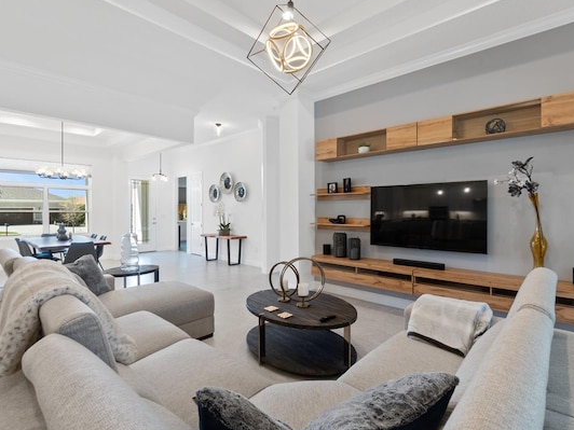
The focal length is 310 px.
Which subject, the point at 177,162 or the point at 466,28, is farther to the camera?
the point at 177,162

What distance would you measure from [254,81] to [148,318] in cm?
333

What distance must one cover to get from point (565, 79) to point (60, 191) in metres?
9.67

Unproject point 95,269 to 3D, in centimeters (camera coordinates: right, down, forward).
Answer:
(-168, 49, 283)

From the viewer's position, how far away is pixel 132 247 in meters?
3.88

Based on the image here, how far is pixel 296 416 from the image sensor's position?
119 cm

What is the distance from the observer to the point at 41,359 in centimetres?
94

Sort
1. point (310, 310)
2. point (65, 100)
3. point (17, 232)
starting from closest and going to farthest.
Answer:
1. point (310, 310)
2. point (65, 100)
3. point (17, 232)

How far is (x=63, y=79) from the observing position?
4.14m

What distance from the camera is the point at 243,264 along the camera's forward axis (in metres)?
7.12

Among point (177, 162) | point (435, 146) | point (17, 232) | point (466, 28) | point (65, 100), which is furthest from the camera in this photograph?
point (177, 162)

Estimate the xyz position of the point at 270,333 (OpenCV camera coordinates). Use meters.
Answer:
(-0.15, 1.11, 2.85)

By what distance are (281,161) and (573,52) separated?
358 cm

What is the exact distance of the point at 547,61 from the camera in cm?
282

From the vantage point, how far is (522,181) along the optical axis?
2825mm

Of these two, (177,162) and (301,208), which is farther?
(177,162)

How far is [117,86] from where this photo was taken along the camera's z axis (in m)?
4.47

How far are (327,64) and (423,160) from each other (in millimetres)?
1706

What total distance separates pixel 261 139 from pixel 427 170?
3.83m

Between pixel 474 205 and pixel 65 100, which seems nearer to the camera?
pixel 474 205

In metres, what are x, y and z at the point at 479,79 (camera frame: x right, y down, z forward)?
(2.14, -1.50, 3.24)

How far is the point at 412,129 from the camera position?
356cm

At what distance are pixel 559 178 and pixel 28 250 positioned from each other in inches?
285
